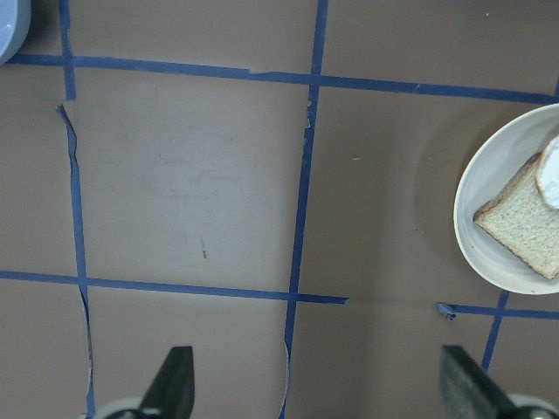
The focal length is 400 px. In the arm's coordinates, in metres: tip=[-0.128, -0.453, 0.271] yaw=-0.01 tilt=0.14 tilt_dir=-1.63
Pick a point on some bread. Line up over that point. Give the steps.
Bread: at (517, 217)
Spot straight below the gripper: (296, 199)
Error right in the picture ≈ 0.225 m
Error up in the picture ≈ -0.021 m
Picture right, in the arm's axes = (cos(yaw), sin(yaw)) = (cos(-0.01), sin(-0.01)) = (1.000, -0.010)
Picture up, in the arm's axes = (-sin(yaw), cos(yaw)) = (0.010, 1.000)
Move = error right × picture right + error up × picture up = 0.225 × (1.000, -0.010) + (-0.021) × (0.010, 1.000) = (0.225, -0.023) m
New position = tip + move = (-0.128, -0.453) + (0.225, -0.023) = (0.097, -0.476) m
Distance to move = √(0.225² + (-0.023)²) = 0.226 m
Lined up before the move (within 0.02 m)? 0.226 ≥ 0.02, so no
